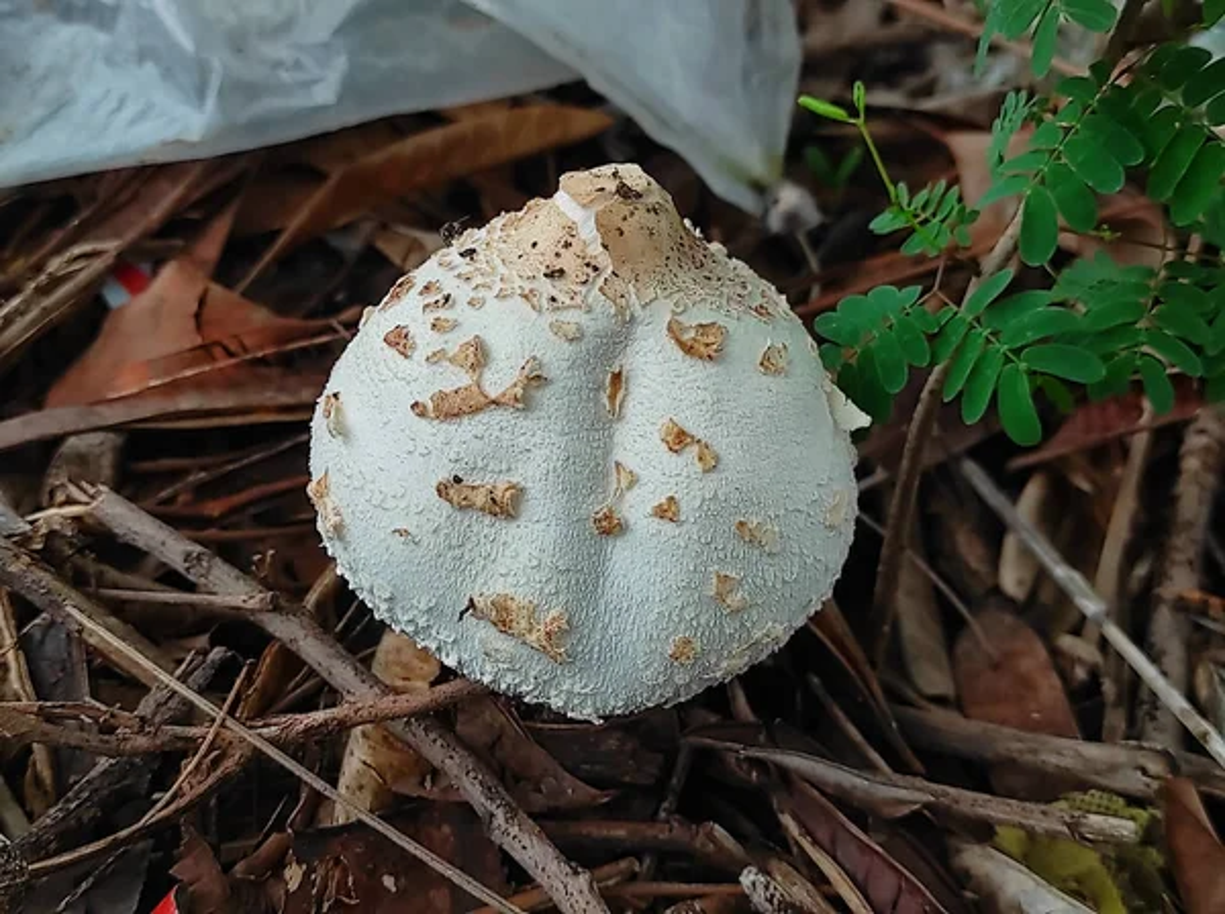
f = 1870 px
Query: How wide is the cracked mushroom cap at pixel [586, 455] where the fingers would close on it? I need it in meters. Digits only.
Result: 0.093
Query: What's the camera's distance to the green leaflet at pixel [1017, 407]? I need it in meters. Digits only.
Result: 0.336
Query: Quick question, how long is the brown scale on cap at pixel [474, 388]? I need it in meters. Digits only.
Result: 0.022
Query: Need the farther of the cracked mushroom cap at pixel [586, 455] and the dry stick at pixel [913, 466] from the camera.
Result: dry stick
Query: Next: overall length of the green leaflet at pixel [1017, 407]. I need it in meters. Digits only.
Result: 0.015
